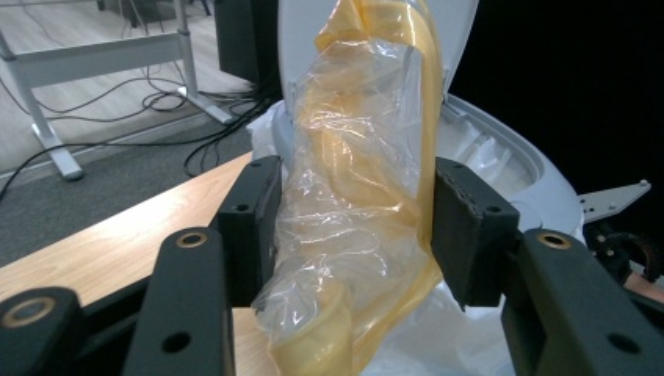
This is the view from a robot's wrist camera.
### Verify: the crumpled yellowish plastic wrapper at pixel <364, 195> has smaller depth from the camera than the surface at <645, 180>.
Yes

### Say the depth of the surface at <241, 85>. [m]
I'd say 2.247m.

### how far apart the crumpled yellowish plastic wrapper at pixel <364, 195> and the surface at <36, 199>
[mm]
They're about 1667mm apart.

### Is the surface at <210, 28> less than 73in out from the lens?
No

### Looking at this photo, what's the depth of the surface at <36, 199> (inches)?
It's 51.3in away.

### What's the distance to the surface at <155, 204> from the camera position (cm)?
Depth: 50.9cm.

